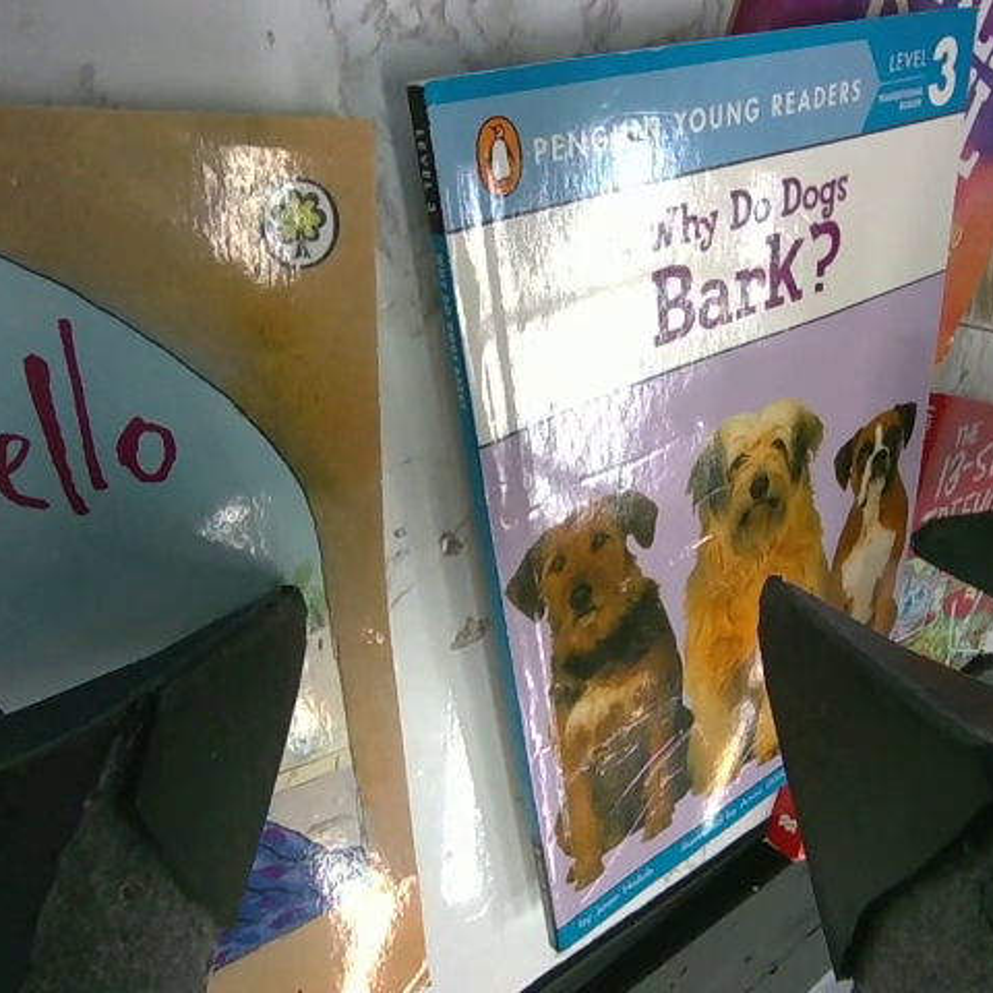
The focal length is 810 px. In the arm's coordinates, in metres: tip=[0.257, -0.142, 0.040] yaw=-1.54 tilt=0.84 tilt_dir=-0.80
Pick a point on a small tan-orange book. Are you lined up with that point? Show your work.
Small tan-orange book: pixel (121, 412)
Going straight down, the gripper lands at: (425, 543)
Error right in the picture ≈ -0.057 m
Error up in the picture ≈ 0.040 m
Picture right, in the arm's axes = (cos(yaw), sin(yaw)) = (cos(-1.54), sin(-1.54)) = (0.031, -1.000)
Picture up, in the arm's axes = (-sin(yaw), cos(yaw)) = (1.000, 0.031)
Move = error right * picture right + error up * picture up = -0.057 * (0.031, -1.000) + 0.040 * (1.000, 0.031) = (0.038, 0.058) m
New position = tip + move = (0.257, -0.142) + (0.038, 0.058) = (0.295, -0.084) m
Length of the move = sqrt(0.038^2 + 0.058^2) = 0.069 m
Lined up (within 0.02 m)? 0.069 >= 0.02, so no
